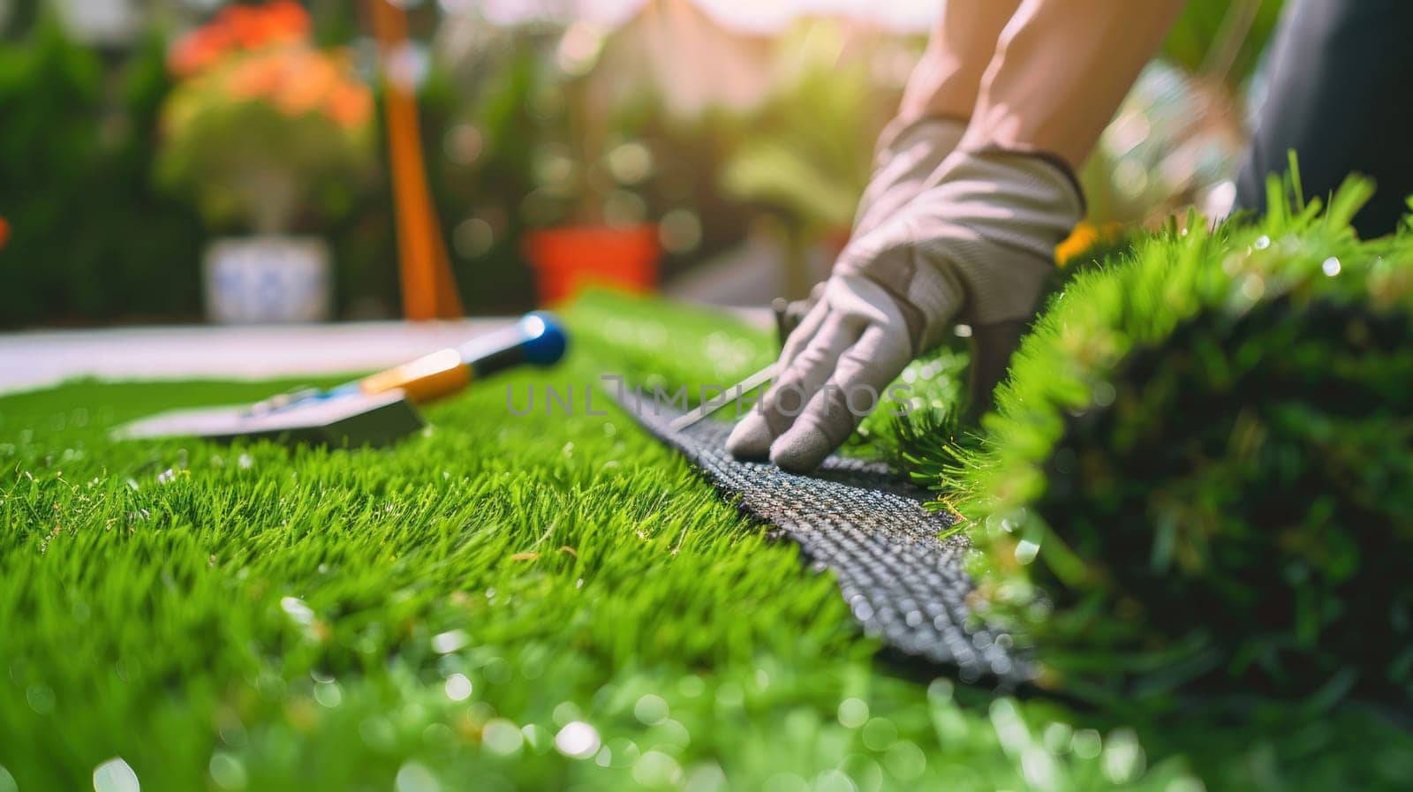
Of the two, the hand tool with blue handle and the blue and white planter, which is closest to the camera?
The hand tool with blue handle
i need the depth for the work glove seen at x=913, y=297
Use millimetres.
~472 mm
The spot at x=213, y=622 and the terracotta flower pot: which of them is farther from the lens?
The terracotta flower pot
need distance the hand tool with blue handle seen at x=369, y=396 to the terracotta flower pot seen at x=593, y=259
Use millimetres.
~1946 mm
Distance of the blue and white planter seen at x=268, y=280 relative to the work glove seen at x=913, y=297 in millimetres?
~1995 mm
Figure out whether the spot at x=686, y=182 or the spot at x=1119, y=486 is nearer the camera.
The spot at x=1119, y=486
